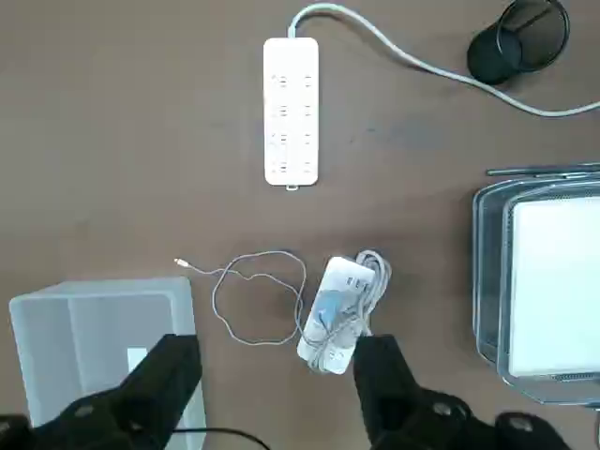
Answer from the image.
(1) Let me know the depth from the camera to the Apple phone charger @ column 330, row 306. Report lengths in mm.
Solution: 572mm, roughly.
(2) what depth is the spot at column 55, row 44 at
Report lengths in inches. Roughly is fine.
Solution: Roughly 22in from the viewpoint.
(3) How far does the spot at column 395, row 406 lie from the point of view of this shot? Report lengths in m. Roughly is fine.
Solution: Roughly 0.10m from the viewpoint.
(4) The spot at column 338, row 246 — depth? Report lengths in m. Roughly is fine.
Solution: Maybe 0.60m.
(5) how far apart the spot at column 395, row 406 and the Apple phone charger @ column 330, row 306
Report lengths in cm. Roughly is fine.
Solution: Straight line: 48cm.
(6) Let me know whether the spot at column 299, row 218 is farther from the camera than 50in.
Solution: No.
